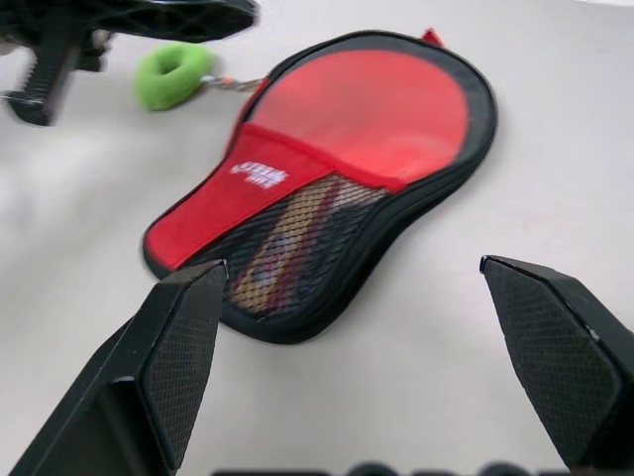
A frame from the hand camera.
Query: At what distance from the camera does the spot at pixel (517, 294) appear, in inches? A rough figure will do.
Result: 3
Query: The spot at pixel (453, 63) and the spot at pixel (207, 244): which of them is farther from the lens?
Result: spot at pixel (453, 63)
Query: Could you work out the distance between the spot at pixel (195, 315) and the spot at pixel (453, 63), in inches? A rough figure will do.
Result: 12
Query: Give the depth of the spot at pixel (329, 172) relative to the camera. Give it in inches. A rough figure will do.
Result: 9
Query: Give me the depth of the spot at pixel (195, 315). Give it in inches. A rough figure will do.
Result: 3
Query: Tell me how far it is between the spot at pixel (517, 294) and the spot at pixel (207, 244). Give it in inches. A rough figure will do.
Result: 7
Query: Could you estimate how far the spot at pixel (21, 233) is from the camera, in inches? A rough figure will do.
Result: 10
